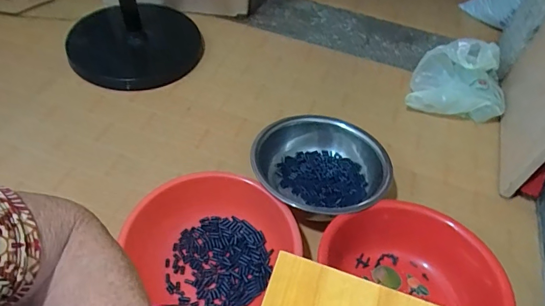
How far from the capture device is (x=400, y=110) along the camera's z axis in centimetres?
124.9

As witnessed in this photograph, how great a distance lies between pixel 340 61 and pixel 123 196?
77.8cm

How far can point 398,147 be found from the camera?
118.4 cm

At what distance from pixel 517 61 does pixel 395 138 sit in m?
0.503

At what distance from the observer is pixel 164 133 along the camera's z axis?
106.3 centimetres

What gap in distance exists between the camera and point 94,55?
1.224 m

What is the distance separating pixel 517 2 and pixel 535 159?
742 mm

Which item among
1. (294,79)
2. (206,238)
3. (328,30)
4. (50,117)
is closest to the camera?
(206,238)

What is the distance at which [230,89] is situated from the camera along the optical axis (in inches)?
47.49

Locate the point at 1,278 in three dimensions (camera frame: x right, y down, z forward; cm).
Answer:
(-16.3, 7.6, 24.2)

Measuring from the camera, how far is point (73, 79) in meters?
1.189

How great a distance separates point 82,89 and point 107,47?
0.541 ft

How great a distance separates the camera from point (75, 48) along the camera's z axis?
4.063 feet

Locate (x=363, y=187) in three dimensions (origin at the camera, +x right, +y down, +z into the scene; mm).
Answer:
(226, 86, 1002)

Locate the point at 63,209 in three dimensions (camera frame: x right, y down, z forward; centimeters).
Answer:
(-15.5, 4.2, 29.8)

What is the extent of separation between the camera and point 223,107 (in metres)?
1.170

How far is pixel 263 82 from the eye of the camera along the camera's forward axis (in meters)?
1.242

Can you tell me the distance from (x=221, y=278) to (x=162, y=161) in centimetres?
34.0

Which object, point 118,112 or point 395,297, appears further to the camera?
point 118,112

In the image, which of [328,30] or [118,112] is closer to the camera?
[118,112]

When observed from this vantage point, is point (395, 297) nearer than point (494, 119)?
Yes

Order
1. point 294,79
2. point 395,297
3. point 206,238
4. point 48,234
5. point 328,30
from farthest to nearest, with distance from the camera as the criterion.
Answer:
point 328,30 > point 294,79 > point 206,238 > point 395,297 > point 48,234

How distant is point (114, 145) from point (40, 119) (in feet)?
0.778
